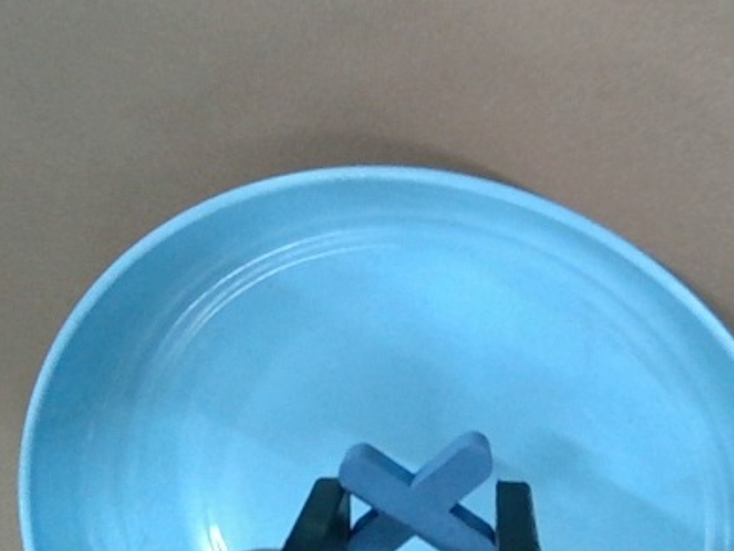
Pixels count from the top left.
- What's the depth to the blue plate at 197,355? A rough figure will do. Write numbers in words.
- twenty centimetres
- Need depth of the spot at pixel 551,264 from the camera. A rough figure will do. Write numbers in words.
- seventeen centimetres
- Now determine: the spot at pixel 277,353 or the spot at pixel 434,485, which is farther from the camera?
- the spot at pixel 277,353
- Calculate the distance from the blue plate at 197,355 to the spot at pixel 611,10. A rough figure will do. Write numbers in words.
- fourteen centimetres
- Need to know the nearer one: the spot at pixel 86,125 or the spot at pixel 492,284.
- the spot at pixel 492,284
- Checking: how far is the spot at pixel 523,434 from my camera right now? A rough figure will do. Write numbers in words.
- nineteen centimetres
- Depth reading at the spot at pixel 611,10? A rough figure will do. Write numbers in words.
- sixteen centimetres
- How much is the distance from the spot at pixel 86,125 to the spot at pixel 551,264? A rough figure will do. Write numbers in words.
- thirteen centimetres
